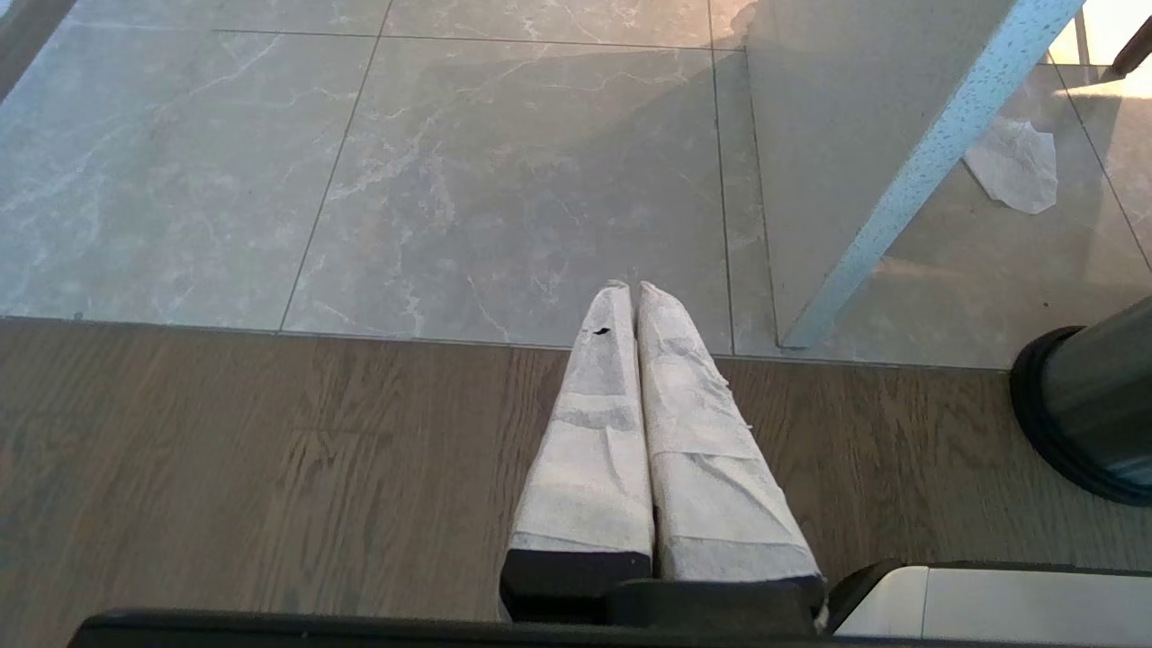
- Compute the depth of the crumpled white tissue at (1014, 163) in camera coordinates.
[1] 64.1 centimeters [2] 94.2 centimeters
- 2
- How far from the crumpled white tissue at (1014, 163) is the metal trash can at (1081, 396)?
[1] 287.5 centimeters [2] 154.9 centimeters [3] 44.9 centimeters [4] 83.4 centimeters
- 3
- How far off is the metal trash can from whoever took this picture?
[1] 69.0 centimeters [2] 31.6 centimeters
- 1
